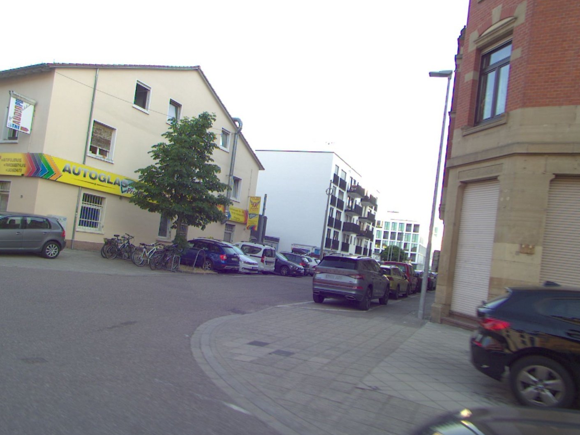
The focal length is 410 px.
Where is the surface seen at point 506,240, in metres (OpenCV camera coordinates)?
(5.07, 0.53, 9.77)

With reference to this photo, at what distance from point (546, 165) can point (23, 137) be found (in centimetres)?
2032

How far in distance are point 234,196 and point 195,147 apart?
12199 mm

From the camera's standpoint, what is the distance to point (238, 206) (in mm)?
31426

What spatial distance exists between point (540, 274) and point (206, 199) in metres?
13.8

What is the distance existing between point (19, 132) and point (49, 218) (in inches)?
227

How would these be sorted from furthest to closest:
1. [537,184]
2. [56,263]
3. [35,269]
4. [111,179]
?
1. [111,179]
2. [56,263]
3. [35,269]
4. [537,184]

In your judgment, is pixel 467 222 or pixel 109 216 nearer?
pixel 467 222

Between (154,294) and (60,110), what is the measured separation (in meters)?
12.3

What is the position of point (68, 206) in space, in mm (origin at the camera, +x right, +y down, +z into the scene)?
(-10523, -492, 18785)

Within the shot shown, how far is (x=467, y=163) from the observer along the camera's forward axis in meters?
11.2

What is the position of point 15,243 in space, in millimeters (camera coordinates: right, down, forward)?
(-9320, 849, 13339)

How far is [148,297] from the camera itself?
9.87m

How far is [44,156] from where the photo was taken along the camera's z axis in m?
17.6

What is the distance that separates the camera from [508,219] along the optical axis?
9.80m

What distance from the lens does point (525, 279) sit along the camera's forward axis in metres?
9.46

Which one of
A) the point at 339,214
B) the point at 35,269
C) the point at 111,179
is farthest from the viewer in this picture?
the point at 339,214

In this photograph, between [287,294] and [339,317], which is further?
[287,294]

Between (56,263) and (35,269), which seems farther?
(56,263)

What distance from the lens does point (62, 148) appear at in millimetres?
18391

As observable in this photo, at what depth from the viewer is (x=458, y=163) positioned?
1150 cm

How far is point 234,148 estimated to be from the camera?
29.9 metres

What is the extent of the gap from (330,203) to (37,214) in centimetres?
4226
